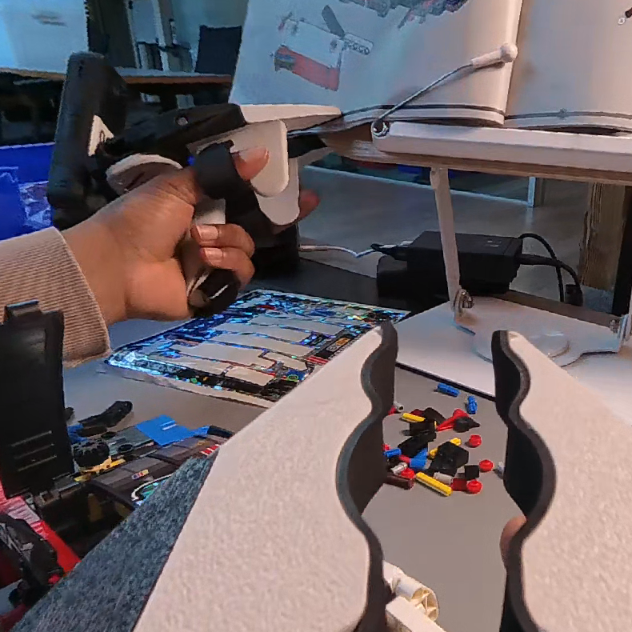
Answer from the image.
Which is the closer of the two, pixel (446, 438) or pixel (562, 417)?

pixel (562, 417)

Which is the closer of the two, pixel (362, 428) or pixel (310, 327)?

pixel (362, 428)

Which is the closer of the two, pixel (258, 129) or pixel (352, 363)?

pixel (352, 363)

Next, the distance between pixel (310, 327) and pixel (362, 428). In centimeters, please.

44.9 cm

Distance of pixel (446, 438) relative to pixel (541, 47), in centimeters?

23.8 cm

